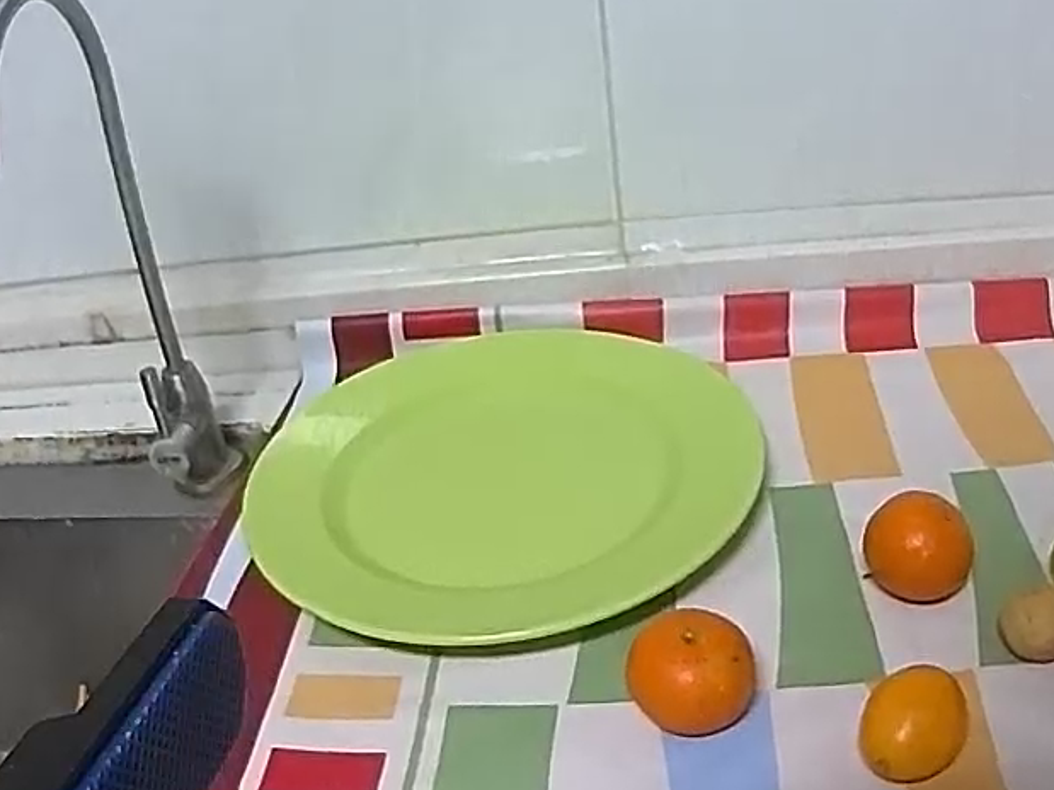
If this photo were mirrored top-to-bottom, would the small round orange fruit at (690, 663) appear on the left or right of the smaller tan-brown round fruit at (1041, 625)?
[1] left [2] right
1
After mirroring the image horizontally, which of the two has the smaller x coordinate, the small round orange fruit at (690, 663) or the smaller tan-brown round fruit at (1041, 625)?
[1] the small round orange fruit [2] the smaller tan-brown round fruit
2
